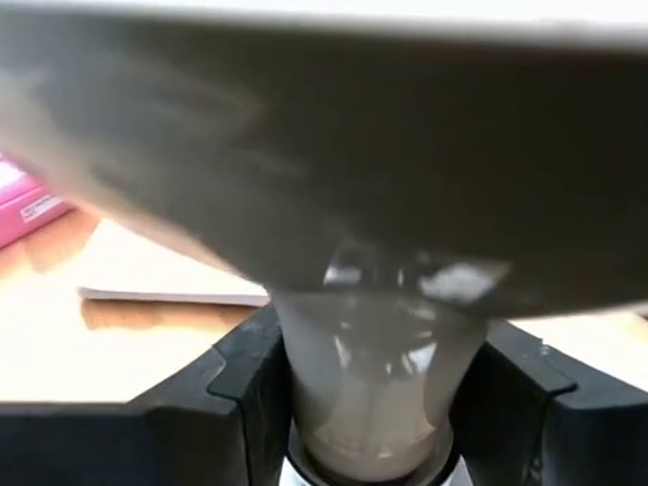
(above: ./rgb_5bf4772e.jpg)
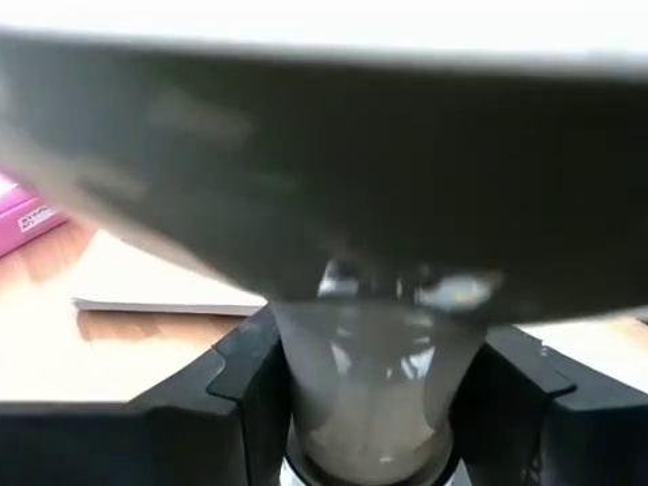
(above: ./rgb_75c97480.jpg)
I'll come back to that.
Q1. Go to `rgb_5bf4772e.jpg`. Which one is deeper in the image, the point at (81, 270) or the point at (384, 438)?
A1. The point at (81, 270).

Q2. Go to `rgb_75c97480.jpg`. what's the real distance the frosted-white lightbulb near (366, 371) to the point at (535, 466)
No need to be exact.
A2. 1 in.

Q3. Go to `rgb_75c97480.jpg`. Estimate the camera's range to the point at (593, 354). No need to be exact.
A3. 9 in.

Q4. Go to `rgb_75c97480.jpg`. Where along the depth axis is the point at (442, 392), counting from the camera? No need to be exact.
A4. 3 in.

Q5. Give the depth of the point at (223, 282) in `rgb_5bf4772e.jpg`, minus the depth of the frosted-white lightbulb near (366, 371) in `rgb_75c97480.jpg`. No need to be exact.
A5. 6 in.

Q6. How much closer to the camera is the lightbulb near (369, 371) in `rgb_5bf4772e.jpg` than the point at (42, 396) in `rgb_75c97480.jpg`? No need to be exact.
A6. 4 in.

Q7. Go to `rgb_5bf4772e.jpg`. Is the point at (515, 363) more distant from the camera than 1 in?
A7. Yep.

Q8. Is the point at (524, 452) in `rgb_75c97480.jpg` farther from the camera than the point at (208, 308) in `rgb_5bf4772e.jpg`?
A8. Nope.

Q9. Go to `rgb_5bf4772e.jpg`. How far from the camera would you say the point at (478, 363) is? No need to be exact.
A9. 3 in.

